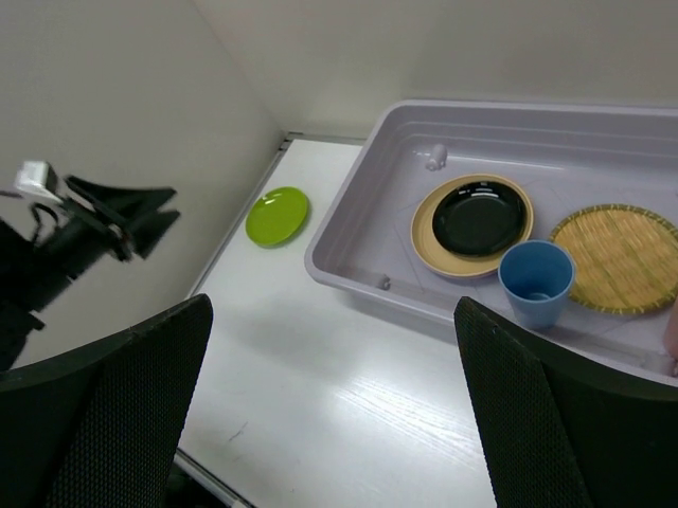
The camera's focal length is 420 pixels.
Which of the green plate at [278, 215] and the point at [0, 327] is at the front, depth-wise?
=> the point at [0, 327]
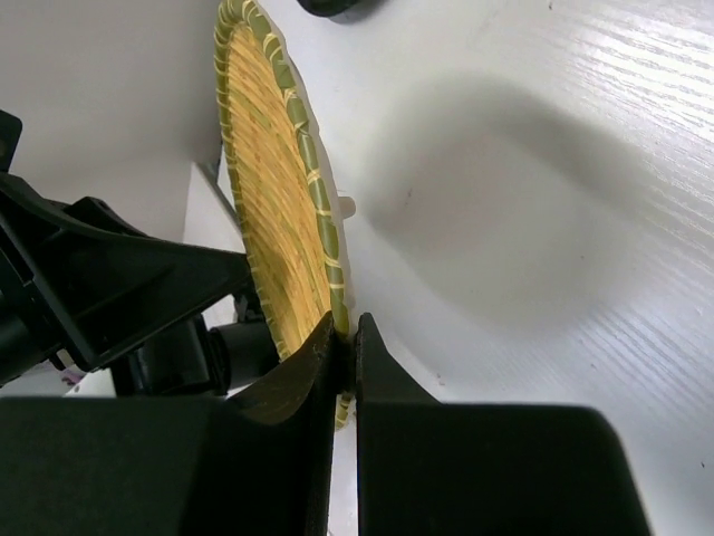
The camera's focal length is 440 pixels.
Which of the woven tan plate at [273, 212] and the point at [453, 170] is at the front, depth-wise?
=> the woven tan plate at [273, 212]
